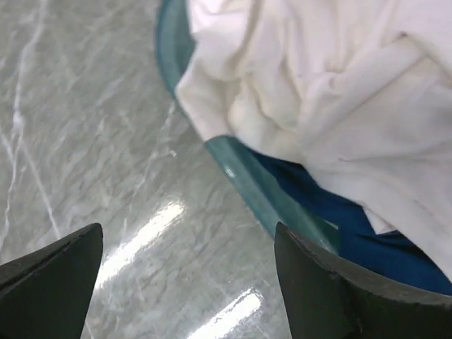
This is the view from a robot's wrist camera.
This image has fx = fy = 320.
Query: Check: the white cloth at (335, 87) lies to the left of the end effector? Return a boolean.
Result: False
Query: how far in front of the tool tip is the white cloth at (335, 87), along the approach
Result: Around 8.4 centimeters to go.
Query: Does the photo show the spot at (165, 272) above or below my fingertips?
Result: In the photo, the spot at (165, 272) is below the fingertips.
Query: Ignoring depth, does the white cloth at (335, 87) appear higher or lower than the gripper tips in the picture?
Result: In the picture, the white cloth at (335, 87) appears higher than the gripper tips.
